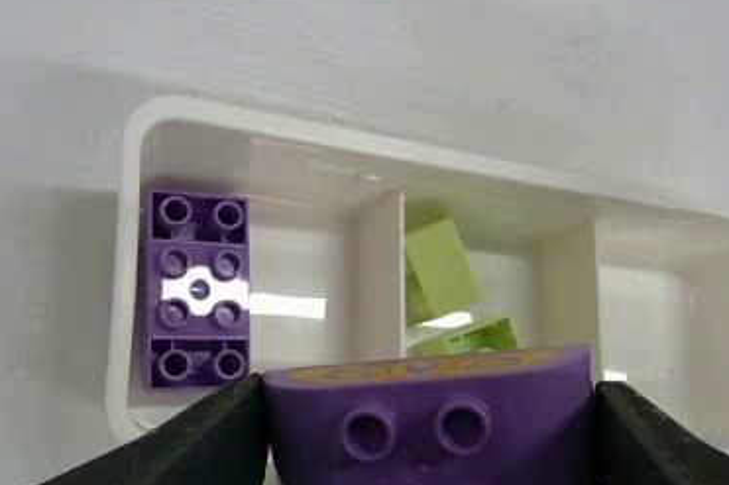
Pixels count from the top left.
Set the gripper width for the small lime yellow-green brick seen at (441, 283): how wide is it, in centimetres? I'd say 2.3 cm.
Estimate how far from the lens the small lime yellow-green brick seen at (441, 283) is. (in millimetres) 272 mm, roughly.
